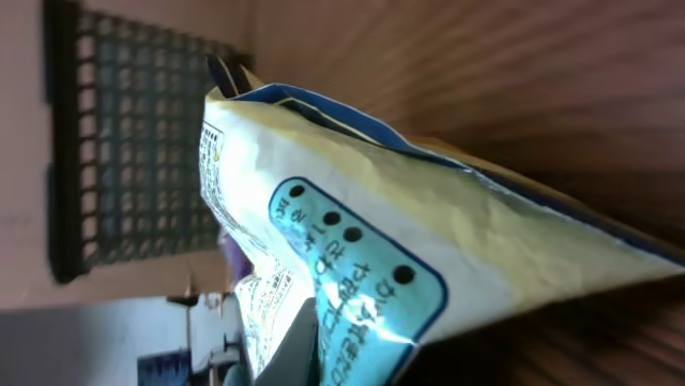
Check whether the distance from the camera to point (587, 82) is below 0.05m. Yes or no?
No.
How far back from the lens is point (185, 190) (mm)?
549
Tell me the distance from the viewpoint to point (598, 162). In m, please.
0.078
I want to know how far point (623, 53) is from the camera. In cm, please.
7.3
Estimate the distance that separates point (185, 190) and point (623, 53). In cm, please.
56.5
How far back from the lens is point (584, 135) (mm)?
80
